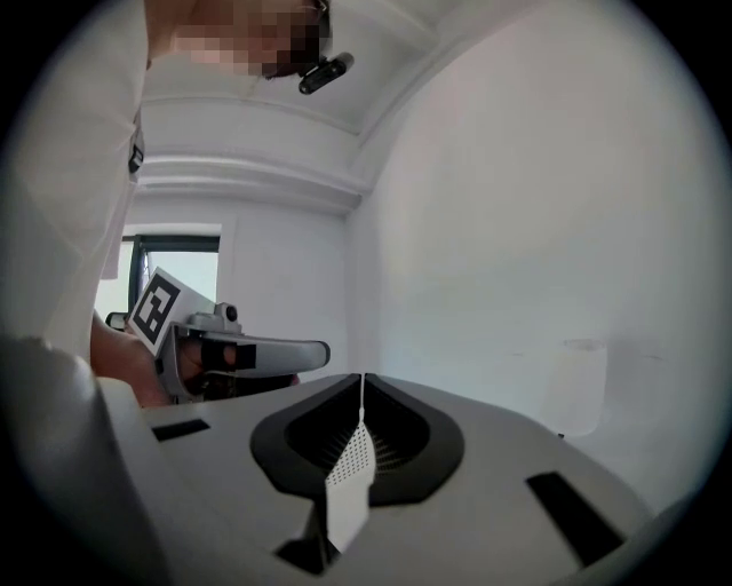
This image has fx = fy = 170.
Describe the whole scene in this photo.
A wide, rounded view shows a room with plain white walls, a white ceiling and a dark-framed window. A person in pale clothing leans in on the left, with a grey handheld device that has a black-and-white square marker attached. At the bottom, a grey gripper with black parts is in front of the camera.
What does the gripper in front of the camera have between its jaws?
It has a thin, white, flat piece with small dark dots on part of it between its jaws.
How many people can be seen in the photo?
One person can be seen.
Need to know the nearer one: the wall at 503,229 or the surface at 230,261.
the wall at 503,229
